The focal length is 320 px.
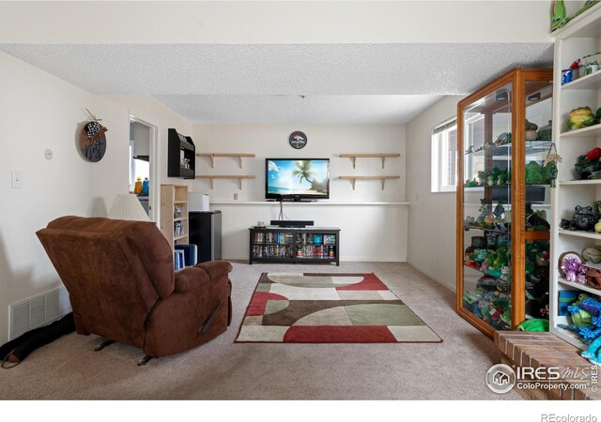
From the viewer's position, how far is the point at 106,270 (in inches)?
74.1

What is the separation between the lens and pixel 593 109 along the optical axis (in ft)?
6.83

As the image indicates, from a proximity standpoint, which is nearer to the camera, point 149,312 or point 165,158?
point 149,312

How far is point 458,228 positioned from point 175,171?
12.5 ft

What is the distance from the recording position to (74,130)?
114 inches

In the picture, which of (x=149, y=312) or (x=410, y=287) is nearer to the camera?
(x=149, y=312)

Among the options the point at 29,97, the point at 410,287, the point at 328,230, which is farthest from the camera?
the point at 328,230

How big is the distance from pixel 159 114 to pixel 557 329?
4816mm

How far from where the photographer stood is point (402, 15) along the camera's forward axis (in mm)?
2102

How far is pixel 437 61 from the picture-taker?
7.69 feet

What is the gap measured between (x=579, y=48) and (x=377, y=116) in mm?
3134

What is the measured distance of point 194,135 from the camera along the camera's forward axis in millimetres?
5773

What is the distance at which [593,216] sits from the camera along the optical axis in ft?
6.29

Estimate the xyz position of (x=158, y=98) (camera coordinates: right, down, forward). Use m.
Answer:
(-1.93, -1.52, 4.37)

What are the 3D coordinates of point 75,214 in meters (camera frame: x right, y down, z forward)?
(-2.03, 0.03, 2.91)

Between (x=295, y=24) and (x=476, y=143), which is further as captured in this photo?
(x=476, y=143)

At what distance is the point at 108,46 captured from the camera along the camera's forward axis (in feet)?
7.09

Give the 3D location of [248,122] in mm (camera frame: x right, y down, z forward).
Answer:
(-894, -1522, 5523)

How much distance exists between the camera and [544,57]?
2283 millimetres

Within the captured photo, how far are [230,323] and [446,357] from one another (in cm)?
166

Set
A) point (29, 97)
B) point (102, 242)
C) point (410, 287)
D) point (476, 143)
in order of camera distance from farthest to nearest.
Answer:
point (410, 287), point (476, 143), point (29, 97), point (102, 242)

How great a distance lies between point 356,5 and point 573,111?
1522 millimetres

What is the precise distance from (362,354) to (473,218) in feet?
5.20
